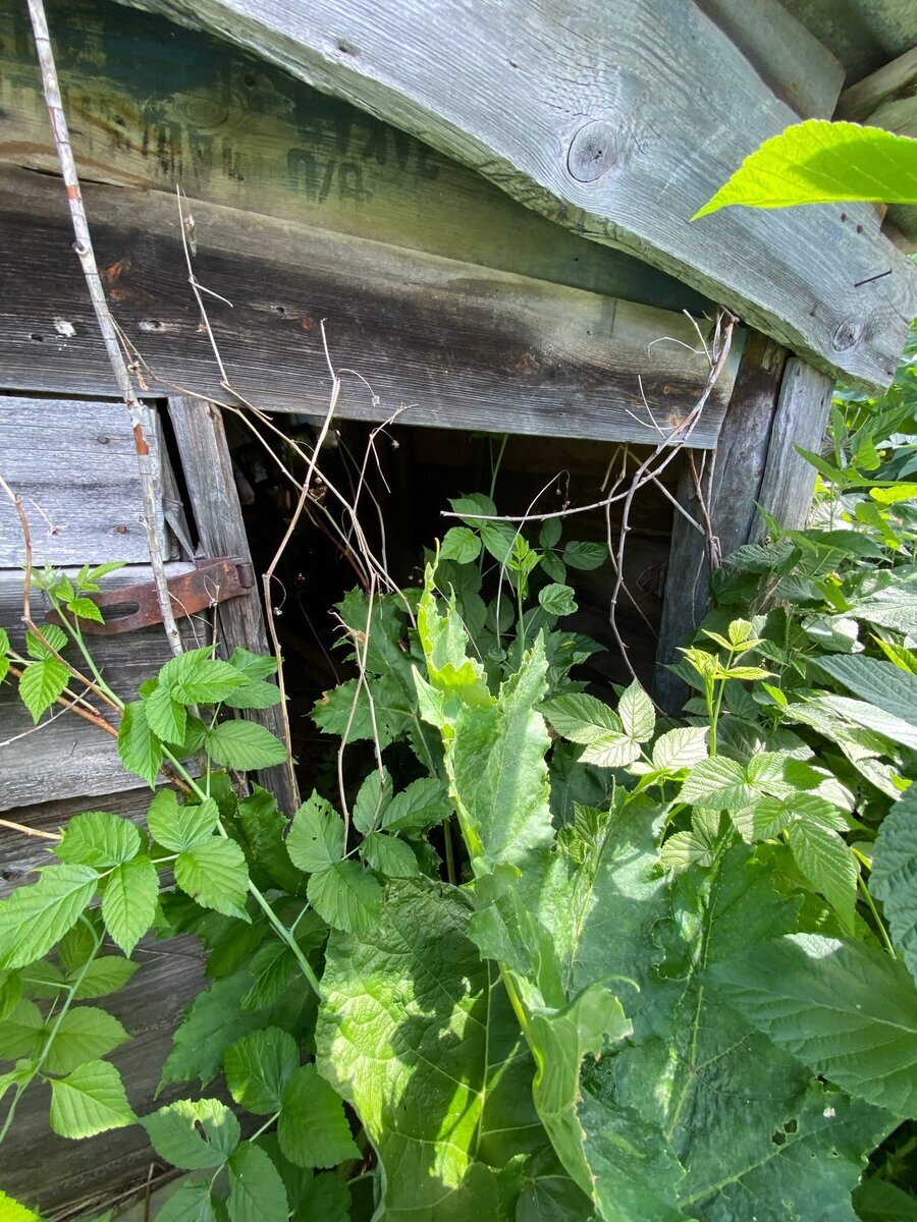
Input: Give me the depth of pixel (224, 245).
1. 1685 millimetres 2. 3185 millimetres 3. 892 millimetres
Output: 3
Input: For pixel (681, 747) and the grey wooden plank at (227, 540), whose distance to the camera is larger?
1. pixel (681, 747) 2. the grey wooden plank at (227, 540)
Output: 2
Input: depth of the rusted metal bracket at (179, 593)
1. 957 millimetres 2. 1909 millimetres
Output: 1
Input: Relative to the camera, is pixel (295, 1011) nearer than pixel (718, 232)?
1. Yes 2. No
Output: 1
